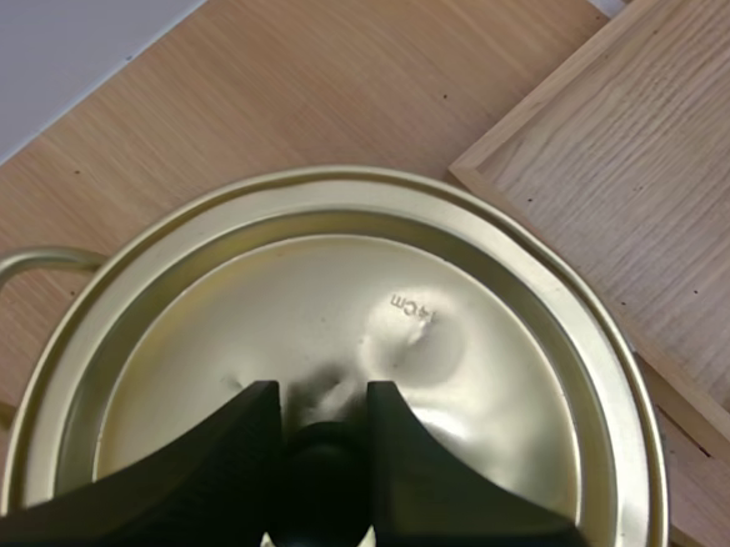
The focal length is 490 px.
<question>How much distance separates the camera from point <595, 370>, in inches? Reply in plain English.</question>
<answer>Point <595, 370> sits 5.2 inches from the camera.</answer>
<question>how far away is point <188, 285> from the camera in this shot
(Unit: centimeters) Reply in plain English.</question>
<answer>Looking through the camera, point <188, 285> is about 14.4 centimeters away.</answer>
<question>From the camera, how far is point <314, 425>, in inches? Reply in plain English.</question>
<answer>Point <314, 425> sits 5.2 inches from the camera.</answer>
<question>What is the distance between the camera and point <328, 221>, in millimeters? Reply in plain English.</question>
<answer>From where the picture was taken, point <328, 221> is about 142 millimeters away.</answer>
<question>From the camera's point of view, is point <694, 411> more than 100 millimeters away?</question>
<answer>yep</answer>
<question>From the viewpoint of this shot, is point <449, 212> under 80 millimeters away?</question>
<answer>nope</answer>
